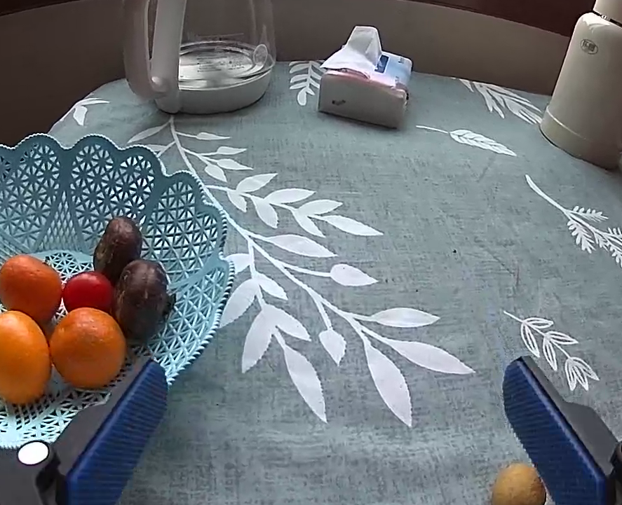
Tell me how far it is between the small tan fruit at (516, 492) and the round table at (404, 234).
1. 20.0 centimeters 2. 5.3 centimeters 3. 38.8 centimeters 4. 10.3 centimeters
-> 1
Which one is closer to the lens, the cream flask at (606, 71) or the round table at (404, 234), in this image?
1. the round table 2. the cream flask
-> 1
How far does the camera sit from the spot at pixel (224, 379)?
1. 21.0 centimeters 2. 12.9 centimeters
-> 1
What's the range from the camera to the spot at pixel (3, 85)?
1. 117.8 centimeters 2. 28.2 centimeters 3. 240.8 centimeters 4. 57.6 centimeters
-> 4
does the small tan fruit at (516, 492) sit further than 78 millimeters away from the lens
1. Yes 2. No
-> 1
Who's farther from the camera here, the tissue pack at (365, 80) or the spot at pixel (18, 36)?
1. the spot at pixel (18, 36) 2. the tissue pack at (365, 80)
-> 1
